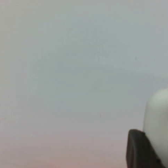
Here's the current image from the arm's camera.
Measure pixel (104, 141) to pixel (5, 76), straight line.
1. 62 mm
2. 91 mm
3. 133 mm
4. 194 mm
4. 194 mm
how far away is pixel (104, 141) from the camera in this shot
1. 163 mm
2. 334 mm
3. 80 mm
2. 334 mm
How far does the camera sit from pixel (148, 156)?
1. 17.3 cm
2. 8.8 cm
2. 8.8 cm
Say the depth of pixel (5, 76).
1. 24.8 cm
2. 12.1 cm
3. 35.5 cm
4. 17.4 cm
3. 35.5 cm
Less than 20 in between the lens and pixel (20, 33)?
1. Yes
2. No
1. Yes
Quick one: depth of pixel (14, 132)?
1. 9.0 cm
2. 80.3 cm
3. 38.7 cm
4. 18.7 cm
3. 38.7 cm
